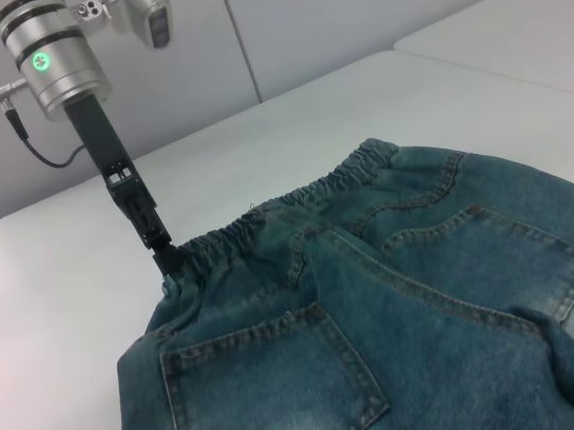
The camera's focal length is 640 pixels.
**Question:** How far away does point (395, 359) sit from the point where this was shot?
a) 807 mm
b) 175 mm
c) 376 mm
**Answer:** c

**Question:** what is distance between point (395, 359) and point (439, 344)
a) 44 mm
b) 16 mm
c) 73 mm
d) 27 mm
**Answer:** d

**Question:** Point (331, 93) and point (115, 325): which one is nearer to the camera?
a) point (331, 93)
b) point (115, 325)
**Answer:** b

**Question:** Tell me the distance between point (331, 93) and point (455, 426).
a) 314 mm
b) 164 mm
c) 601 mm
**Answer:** c

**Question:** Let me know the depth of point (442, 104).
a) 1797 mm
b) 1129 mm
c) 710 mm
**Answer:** c

